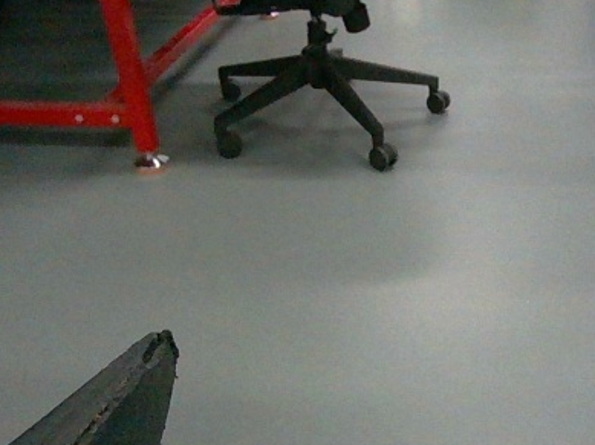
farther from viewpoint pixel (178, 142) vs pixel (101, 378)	pixel (178, 142)
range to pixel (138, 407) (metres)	0.09
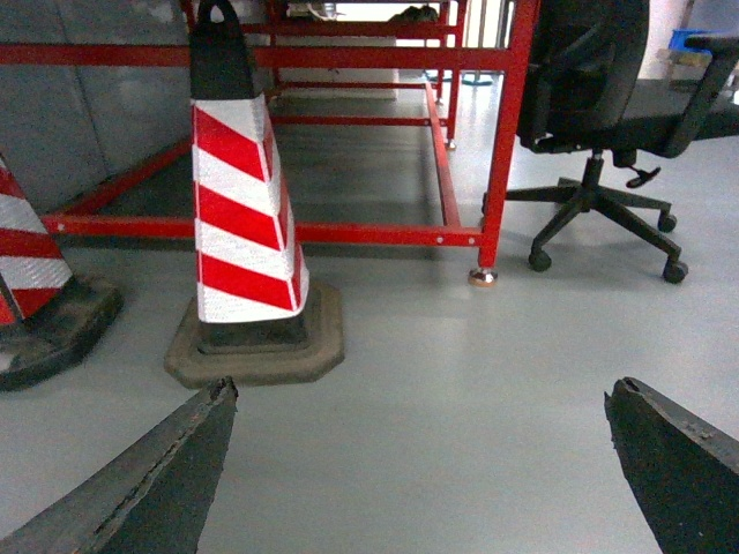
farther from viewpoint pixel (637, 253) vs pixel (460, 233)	pixel (637, 253)
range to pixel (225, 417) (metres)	0.10
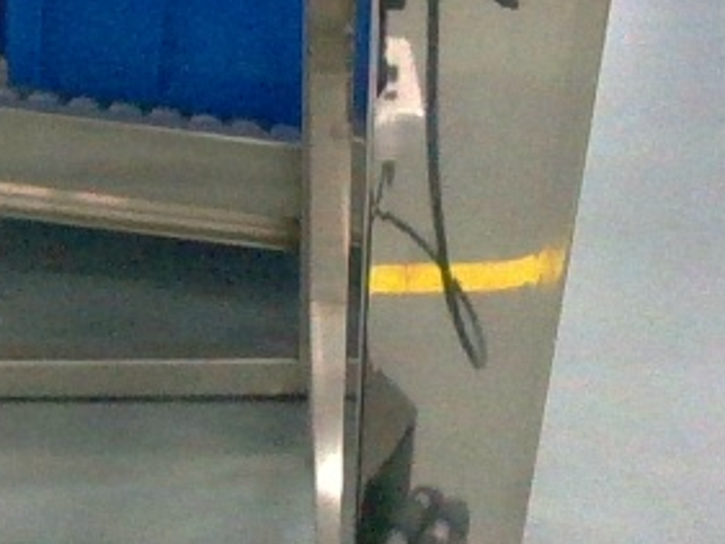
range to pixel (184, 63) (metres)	0.87
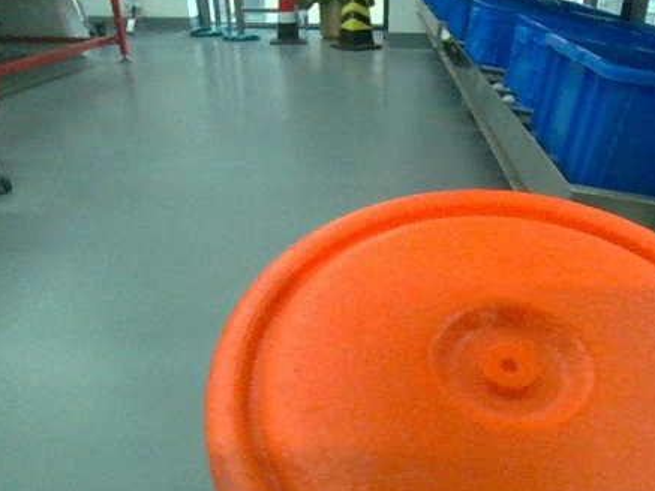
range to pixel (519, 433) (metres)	0.06
